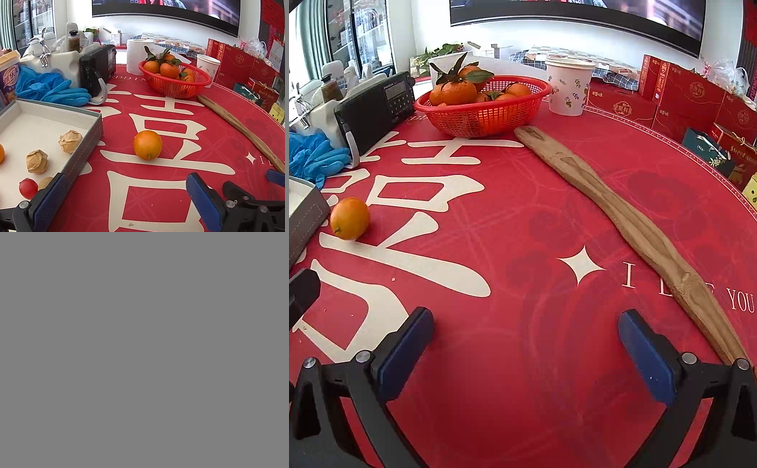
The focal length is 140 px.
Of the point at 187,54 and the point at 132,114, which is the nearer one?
the point at 132,114

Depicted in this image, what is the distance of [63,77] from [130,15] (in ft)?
5.494

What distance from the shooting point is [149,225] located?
0.339 ft

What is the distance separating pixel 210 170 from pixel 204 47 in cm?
180.2

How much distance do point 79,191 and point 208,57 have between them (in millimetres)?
439

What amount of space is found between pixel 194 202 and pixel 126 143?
12.0cm

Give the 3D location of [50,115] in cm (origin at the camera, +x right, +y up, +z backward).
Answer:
(-15.2, 0.5, -20.0)

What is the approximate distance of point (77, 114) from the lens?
18.4cm

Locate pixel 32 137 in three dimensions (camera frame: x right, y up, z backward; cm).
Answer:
(-17.0, -2.9, -16.9)

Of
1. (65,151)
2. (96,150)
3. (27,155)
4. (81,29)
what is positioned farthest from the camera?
(81,29)

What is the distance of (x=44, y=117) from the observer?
0.205 meters

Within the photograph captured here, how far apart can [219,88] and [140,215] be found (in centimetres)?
41.8

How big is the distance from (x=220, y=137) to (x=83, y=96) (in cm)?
25.4

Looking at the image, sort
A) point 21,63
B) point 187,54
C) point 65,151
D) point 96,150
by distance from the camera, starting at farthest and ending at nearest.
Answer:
point 187,54 → point 21,63 → point 96,150 → point 65,151

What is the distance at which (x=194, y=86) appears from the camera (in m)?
0.261

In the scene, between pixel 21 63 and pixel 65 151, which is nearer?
pixel 65 151

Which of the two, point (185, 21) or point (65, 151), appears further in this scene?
point (185, 21)

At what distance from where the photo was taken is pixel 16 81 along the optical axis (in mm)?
213

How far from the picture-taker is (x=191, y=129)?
0.222 metres

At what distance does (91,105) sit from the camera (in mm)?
256

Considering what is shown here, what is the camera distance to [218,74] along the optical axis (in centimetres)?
122.8

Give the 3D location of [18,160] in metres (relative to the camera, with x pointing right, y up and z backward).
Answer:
(-0.171, -0.056, -0.133)

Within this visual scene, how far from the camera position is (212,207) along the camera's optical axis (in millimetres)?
63
